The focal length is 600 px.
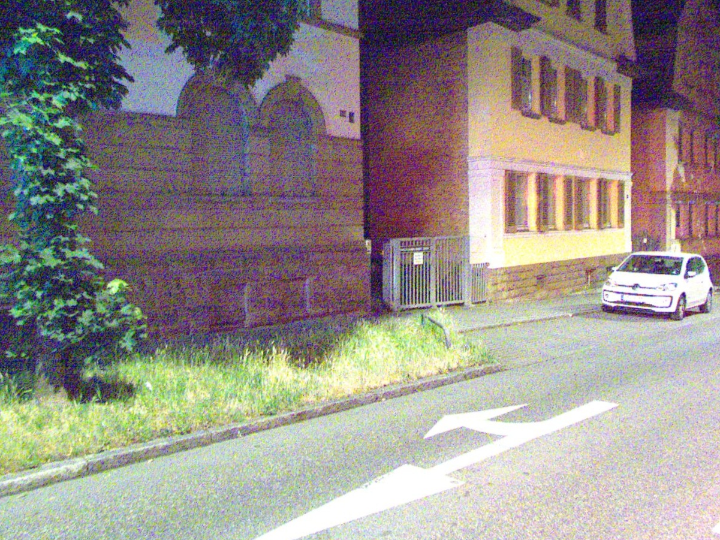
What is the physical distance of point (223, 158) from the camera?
9.27 meters

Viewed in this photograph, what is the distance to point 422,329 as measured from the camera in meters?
9.18

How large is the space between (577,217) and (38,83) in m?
16.9

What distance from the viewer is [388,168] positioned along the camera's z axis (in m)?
17.3

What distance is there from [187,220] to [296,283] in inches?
98.3

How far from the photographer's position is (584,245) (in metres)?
19.3

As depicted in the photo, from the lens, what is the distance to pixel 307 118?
34.9ft

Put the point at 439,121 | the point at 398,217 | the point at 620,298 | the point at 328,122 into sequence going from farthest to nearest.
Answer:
the point at 398,217, the point at 439,121, the point at 620,298, the point at 328,122

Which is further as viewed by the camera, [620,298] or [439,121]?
[439,121]

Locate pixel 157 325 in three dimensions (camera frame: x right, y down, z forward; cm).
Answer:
(-290, 78, 826)

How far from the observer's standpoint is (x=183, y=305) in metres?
8.55

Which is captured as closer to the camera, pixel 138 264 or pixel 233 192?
pixel 138 264

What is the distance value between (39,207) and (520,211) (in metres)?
13.7

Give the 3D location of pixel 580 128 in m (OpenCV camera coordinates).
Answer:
(6.44, -4.07, 18.73)

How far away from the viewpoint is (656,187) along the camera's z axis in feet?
83.3

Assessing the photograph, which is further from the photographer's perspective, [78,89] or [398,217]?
[398,217]

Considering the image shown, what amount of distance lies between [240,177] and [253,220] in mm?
700

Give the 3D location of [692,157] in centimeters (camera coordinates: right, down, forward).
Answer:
(1365, -454, 2702)

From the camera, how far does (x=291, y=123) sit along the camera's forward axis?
33.9 feet

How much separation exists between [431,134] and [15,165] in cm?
1308

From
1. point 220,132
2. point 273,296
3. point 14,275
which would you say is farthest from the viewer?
point 273,296

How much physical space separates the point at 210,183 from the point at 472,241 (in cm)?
836

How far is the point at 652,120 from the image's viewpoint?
25.3m
